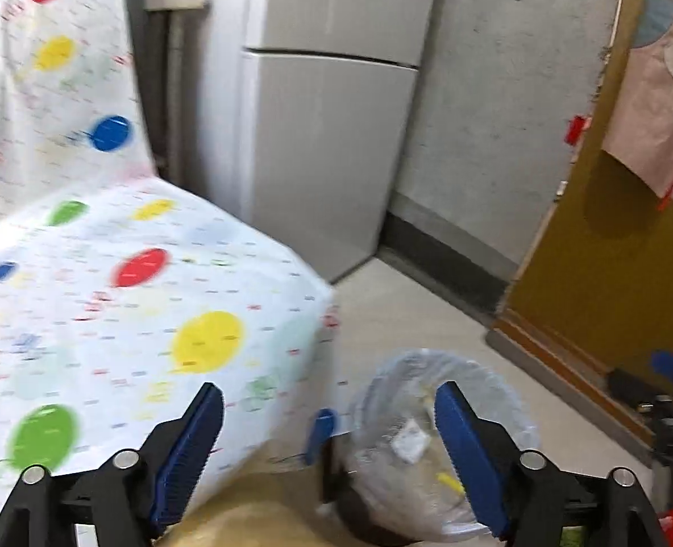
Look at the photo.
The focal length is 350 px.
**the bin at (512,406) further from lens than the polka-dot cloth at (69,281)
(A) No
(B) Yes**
(B) Yes

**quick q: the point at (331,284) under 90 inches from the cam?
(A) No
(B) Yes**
(B) Yes

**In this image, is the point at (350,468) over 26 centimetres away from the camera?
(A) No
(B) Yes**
(B) Yes

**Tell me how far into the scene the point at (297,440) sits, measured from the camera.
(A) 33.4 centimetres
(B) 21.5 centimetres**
(B) 21.5 centimetres

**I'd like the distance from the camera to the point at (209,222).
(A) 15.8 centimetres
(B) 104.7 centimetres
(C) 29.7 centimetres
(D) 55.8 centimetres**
(C) 29.7 centimetres

